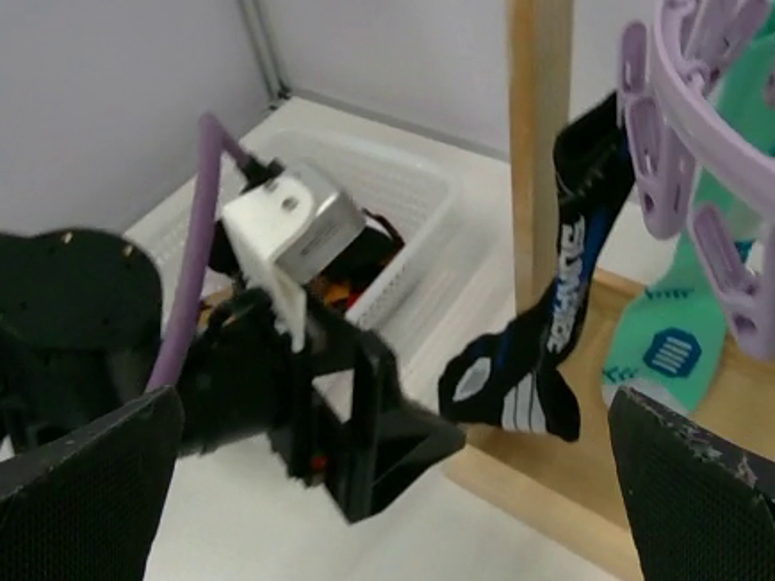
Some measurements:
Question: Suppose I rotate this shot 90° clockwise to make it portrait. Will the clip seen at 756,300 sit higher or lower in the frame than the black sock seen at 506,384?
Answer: lower

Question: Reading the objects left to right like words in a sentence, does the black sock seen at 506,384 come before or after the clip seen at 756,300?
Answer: before

